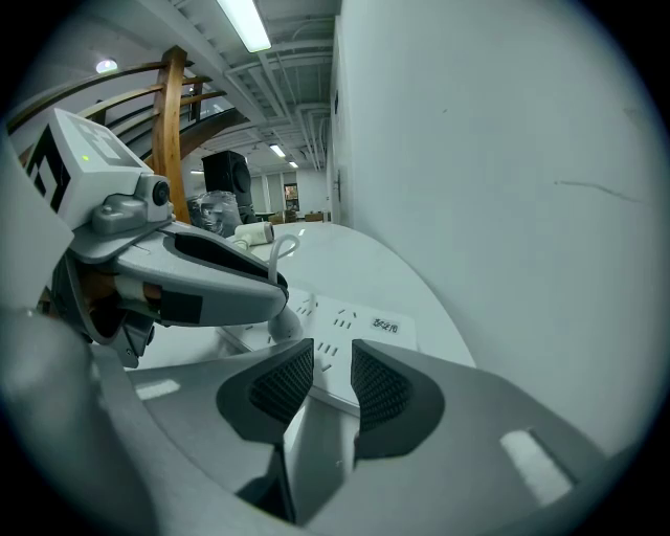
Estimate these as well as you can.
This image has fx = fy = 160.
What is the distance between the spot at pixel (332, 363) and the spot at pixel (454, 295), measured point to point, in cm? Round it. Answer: Just about 17 centimeters.
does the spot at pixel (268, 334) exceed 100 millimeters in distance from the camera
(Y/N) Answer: Y.
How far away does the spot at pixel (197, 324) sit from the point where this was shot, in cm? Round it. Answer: About 6 centimeters.
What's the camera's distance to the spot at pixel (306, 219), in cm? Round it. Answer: The depth is 414 centimeters.
